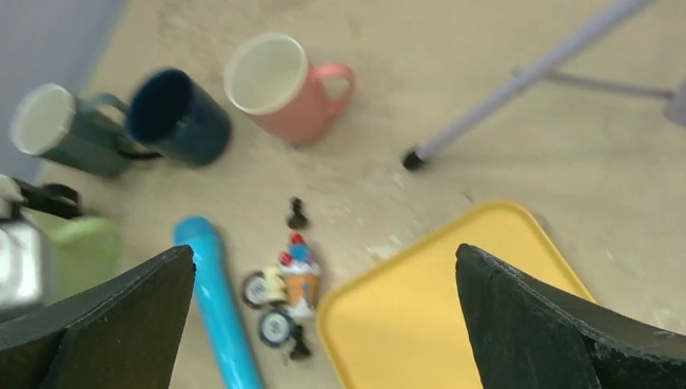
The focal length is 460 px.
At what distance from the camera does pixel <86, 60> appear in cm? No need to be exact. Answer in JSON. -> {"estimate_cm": 70}
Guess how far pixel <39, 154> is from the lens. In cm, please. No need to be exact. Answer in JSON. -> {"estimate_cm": 48}
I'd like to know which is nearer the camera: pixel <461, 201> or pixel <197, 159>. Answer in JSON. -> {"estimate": "pixel <461, 201>"}
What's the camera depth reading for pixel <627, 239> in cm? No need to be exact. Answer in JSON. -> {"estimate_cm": 39}
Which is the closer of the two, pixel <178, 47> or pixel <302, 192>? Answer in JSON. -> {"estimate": "pixel <302, 192>"}
